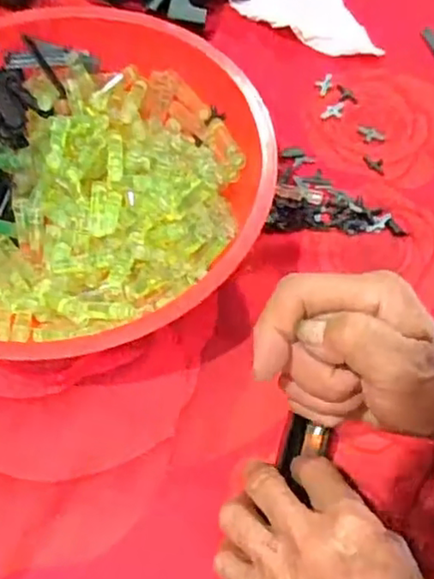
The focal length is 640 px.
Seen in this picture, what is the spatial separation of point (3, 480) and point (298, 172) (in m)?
0.287

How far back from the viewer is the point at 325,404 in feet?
0.981

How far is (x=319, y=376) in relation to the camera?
28.8cm

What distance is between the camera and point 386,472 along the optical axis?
35.2 cm

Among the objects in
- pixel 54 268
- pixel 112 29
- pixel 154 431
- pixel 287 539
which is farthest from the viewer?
pixel 112 29

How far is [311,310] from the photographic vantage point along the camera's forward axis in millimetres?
282

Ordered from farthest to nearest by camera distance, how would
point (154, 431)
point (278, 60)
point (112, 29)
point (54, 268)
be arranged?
point (278, 60) → point (112, 29) → point (54, 268) → point (154, 431)

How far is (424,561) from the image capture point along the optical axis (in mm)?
347

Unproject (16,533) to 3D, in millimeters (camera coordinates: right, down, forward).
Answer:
(-105, 129, 320)

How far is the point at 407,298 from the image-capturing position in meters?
0.280

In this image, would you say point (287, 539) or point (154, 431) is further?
point (154, 431)

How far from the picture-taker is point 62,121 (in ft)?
1.404

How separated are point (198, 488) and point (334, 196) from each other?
0.228 meters

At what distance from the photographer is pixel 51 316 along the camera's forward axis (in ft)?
1.265

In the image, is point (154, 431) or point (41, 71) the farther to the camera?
point (41, 71)

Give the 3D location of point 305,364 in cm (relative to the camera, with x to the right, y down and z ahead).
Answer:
(4.0, 3.5, 28.7)

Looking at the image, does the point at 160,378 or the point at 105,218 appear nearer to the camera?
the point at 160,378

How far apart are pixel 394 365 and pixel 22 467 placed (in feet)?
0.683

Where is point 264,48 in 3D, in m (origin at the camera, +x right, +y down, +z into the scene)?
(0.037, -0.185, 0.543)

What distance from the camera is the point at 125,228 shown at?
1.341 feet

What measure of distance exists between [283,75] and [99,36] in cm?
14.9

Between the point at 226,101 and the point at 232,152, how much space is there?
3.3cm

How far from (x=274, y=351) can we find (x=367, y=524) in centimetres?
8.4
